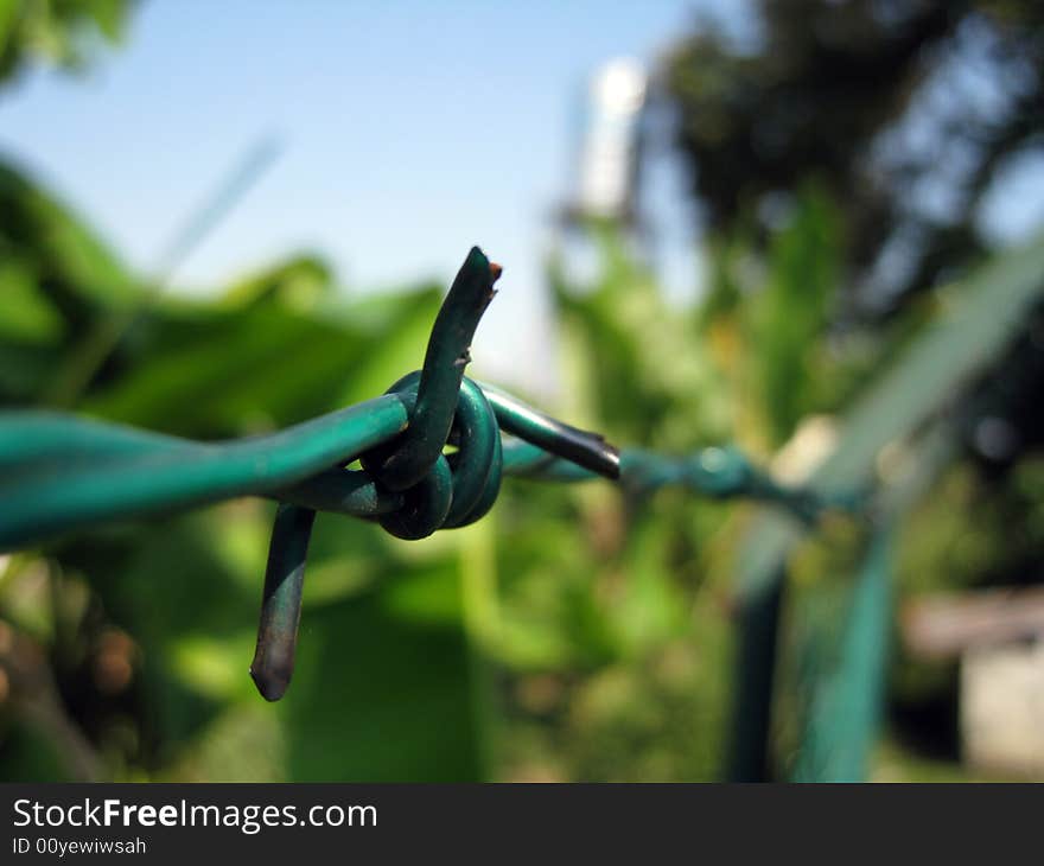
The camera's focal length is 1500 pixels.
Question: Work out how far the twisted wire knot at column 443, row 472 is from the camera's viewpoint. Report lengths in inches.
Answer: About 4.2 in.

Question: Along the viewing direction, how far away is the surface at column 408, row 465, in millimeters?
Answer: I'd say 102 mm.

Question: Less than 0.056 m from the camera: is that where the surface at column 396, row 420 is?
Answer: No.

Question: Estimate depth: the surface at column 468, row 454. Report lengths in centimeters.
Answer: It's roughly 10.8 cm from the lens.

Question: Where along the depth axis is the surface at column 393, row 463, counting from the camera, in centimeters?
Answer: Approximately 10.3 cm.

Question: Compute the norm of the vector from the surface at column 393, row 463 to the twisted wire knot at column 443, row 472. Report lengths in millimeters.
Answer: Approximately 5 mm.

